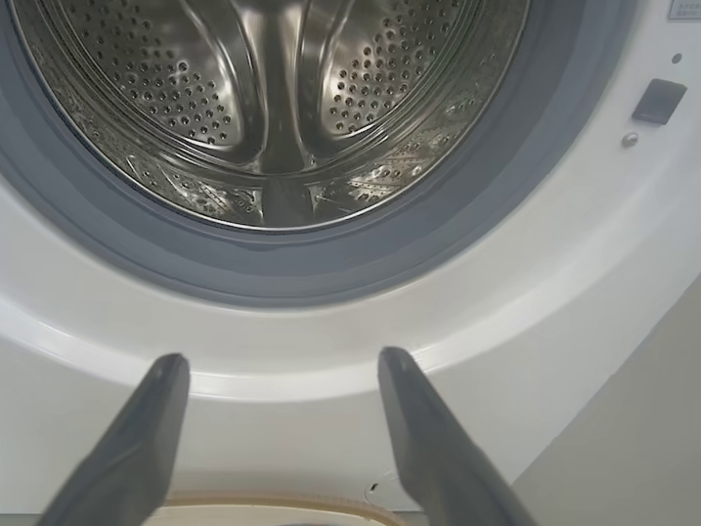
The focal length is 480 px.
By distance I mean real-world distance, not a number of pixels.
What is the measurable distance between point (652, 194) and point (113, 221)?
29.9 cm

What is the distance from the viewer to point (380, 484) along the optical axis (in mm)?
451

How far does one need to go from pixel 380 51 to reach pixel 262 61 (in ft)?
0.399

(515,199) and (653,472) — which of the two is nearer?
(515,199)

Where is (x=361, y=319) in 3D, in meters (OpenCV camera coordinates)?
(0.007, 0.038, 0.333)

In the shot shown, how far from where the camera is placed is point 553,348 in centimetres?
35.5

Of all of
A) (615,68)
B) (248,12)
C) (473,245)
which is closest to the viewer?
(615,68)

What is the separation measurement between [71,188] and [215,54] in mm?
312

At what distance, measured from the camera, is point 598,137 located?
0.269 meters

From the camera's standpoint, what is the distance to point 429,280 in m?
0.319

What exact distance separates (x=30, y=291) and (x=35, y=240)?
0.127 ft

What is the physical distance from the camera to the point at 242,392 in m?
0.338

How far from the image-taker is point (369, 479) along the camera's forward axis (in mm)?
444

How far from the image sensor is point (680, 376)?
793mm

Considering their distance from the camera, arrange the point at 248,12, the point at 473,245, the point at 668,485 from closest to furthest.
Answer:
the point at 473,245 < the point at 248,12 < the point at 668,485

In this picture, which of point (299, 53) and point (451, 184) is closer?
point (451, 184)

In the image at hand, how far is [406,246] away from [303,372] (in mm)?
125

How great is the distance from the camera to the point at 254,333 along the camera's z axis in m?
0.322

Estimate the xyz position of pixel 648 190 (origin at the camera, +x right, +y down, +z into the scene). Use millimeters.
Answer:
(167, -41, 291)

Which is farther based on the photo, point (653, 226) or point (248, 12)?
point (248, 12)

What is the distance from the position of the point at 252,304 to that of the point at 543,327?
7.56 inches

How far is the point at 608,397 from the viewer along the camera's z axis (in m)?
0.718

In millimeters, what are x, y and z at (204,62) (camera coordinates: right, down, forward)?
(-150, -207, 489)
